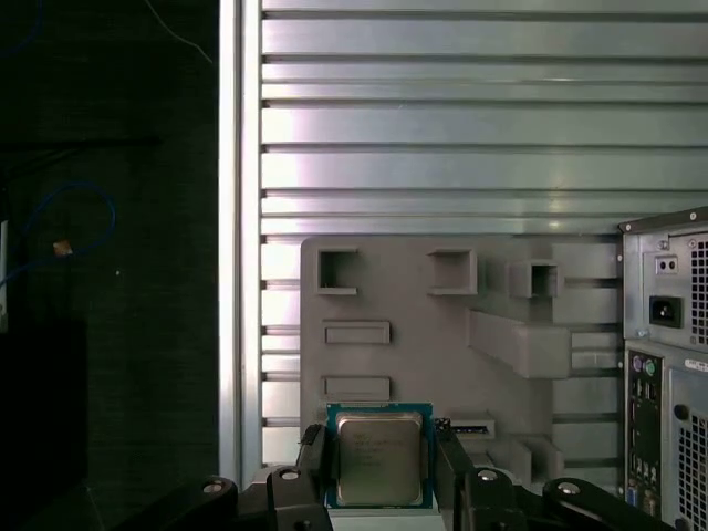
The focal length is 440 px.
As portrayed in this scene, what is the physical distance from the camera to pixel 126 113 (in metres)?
1.216

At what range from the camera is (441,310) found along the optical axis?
0.376 m

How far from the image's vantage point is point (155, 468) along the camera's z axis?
1199mm

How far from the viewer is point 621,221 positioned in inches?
15.22

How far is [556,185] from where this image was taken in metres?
0.386

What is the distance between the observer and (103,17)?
121.4 centimetres

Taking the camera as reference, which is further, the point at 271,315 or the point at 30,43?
the point at 30,43

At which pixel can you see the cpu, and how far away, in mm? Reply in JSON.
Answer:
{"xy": [378, 451], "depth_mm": 152}

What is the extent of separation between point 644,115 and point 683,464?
29.0 cm

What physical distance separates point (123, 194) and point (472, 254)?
116.7 cm

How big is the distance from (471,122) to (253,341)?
272 millimetres

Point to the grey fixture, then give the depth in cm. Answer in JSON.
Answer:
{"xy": [443, 343], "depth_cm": 37.6}

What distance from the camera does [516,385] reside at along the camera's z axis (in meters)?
0.377

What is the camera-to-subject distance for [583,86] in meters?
0.388

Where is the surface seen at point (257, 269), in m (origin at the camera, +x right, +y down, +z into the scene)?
(-0.085, -0.001, 0.381)

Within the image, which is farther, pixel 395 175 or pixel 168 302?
pixel 168 302

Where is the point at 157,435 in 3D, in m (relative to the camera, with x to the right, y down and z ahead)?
(-0.545, 0.456, 1.202)

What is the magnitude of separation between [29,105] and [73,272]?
0.481 meters
